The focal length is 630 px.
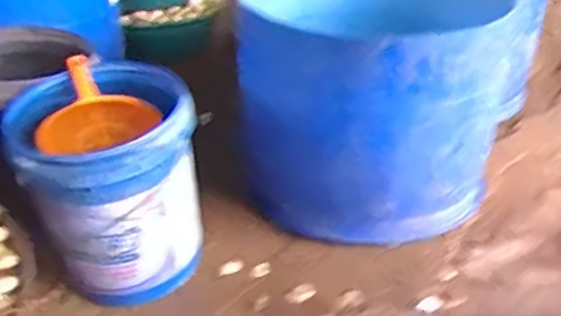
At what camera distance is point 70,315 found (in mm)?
1221

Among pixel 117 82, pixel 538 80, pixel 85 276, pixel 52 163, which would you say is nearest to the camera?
pixel 52 163

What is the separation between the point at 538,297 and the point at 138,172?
2.734 ft

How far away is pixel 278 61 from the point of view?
4.282 feet

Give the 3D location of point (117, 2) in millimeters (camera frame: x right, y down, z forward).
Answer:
(-486, -463, 1886)

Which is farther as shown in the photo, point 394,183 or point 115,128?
point 394,183

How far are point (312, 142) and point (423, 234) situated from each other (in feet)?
1.047

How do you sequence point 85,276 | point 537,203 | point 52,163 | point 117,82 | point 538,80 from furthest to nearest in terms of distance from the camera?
1. point 538,80
2. point 537,203
3. point 117,82
4. point 85,276
5. point 52,163

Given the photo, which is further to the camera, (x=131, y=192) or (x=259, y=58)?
(x=259, y=58)

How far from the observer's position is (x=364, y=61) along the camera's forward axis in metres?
1.200

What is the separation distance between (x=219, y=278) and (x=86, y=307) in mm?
265

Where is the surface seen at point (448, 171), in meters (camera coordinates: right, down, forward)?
(0.353, 0.028, 1.327)

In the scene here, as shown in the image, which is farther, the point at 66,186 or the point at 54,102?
the point at 54,102

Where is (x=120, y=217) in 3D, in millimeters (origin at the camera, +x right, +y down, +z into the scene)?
(-275, 103, 1084)

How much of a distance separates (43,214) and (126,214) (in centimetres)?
14.2

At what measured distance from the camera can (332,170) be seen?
1.353m

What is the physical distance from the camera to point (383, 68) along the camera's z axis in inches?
47.07

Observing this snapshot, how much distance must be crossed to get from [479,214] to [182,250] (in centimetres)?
73.9

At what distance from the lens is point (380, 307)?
1.198 metres

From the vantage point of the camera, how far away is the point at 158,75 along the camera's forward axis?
131.5 cm

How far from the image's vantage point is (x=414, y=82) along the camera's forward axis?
113.0 centimetres

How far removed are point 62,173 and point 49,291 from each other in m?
0.352

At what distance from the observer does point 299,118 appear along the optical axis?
4.450 ft
